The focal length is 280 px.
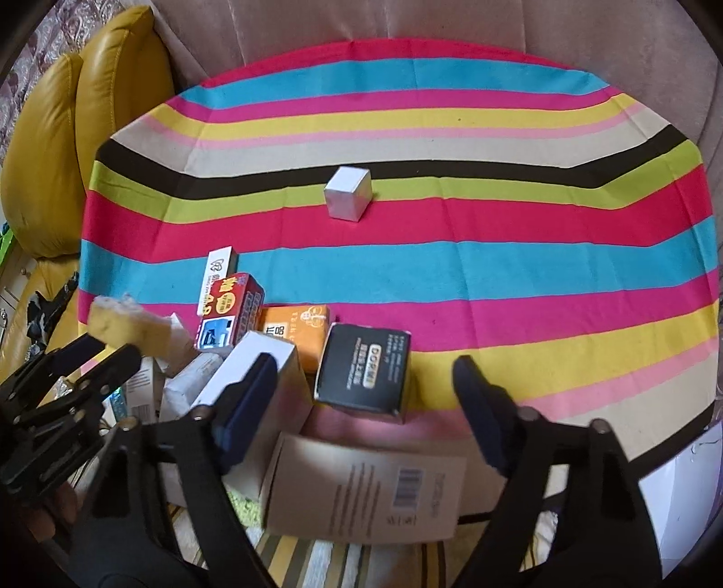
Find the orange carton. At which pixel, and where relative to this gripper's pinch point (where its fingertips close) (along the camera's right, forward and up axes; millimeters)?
(293, 332), offset (-52, 60, 1)

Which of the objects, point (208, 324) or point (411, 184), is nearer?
point (208, 324)

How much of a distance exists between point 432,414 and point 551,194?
30.0 centimetres

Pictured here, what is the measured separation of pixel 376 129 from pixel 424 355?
1.137 ft

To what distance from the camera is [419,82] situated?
1.245 feet

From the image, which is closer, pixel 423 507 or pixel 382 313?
pixel 423 507

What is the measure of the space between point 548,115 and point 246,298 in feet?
1.709

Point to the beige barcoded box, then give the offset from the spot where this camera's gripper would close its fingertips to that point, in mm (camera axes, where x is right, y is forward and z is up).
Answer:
(366, 488), offset (-1, -30, -55)

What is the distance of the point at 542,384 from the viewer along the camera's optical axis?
16.8 centimetres

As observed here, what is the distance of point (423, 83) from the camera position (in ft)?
1.246

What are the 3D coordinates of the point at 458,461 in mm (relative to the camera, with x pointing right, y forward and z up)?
(48, 115, -92)

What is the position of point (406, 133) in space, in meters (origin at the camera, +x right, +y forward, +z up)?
(0.061, 0.374, 0.225)

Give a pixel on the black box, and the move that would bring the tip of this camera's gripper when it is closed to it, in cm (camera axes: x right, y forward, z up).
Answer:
[362,372], offset (-0.3, -1.2, -0.3)

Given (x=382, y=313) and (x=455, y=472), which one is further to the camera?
(x=382, y=313)

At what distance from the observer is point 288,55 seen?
1.217 feet

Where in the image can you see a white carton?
(253,350)

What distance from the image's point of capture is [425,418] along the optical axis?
0.560ft

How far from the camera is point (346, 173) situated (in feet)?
0.892

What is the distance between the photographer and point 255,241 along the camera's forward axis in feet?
0.940

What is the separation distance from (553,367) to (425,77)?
1.533 feet

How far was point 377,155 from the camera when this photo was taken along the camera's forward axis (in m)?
0.353
